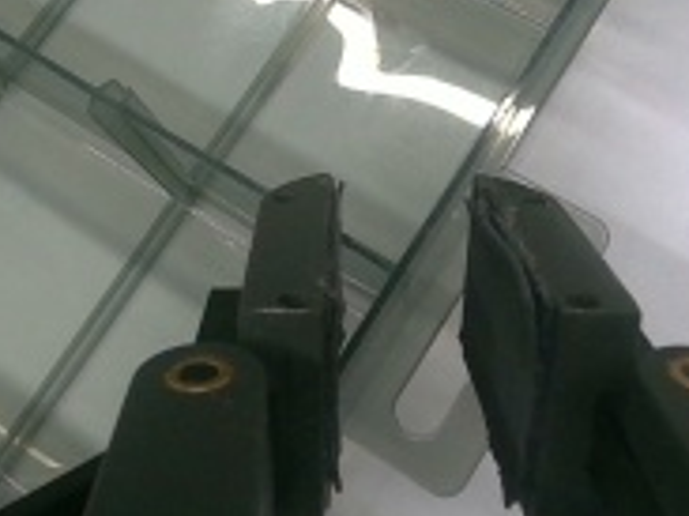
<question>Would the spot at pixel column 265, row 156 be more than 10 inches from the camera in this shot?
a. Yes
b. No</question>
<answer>b</answer>
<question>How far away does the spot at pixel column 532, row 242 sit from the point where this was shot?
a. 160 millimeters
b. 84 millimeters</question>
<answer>b</answer>
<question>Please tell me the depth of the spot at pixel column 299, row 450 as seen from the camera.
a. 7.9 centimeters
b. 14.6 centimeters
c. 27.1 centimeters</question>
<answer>a</answer>
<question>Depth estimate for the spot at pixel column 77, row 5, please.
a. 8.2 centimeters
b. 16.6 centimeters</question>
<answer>b</answer>
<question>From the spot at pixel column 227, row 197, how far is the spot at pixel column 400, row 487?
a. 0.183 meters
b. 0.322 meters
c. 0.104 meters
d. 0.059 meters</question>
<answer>d</answer>
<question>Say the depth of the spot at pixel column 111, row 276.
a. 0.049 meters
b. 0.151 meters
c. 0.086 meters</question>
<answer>b</answer>
